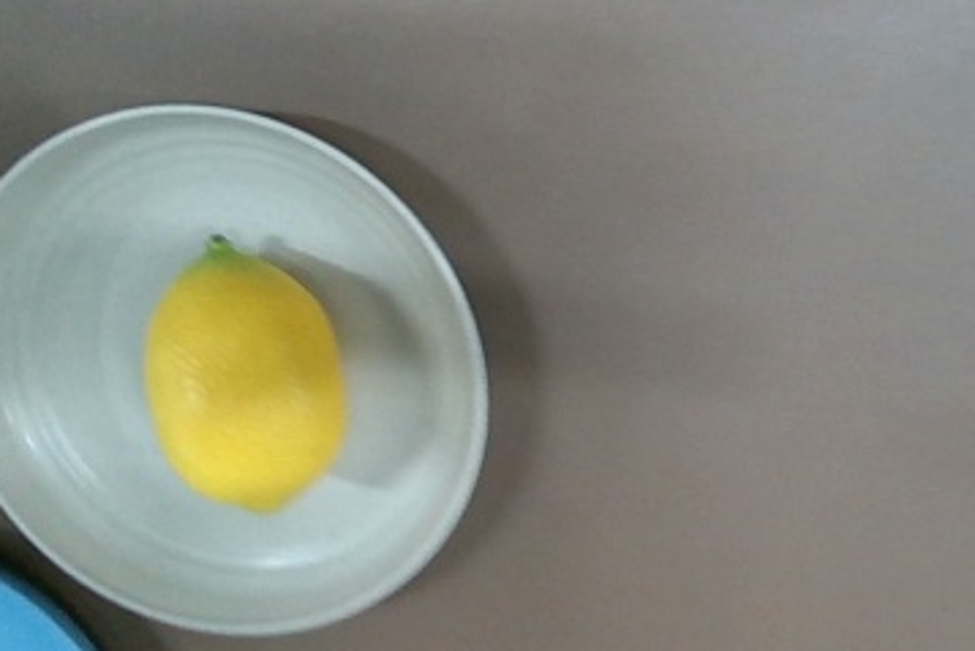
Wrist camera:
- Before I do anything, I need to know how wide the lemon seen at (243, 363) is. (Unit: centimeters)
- 7.3 centimetres.
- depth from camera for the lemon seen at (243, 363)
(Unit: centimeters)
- 32.3 centimetres.
